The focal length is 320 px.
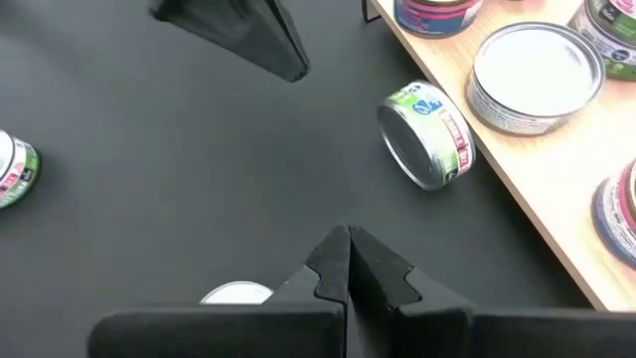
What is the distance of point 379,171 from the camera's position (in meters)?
0.304

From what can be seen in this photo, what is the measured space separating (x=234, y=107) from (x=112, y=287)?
213 millimetres

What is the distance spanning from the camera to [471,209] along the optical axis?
27.9cm

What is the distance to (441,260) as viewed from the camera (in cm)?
26.7

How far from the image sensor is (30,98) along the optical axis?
1.332 feet

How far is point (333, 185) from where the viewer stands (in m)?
0.305

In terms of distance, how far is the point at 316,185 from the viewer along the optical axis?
307mm

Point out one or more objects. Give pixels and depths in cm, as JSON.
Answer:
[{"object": "tilted green-labelled round tin", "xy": [428, 134], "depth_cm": 23.2}]

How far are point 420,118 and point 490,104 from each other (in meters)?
0.054

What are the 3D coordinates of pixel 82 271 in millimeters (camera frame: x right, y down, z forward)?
(-231, 88, 309)

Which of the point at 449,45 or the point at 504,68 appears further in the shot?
the point at 449,45

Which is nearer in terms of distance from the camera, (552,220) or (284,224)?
(552,220)

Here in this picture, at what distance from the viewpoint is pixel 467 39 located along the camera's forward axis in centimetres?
29.2

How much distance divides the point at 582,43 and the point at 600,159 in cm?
8.6

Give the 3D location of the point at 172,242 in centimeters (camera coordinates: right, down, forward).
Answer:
(-14.3, 5.9, 30.7)

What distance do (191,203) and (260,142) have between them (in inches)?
3.61

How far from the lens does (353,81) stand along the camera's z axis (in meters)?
0.346

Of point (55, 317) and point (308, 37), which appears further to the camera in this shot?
point (308, 37)
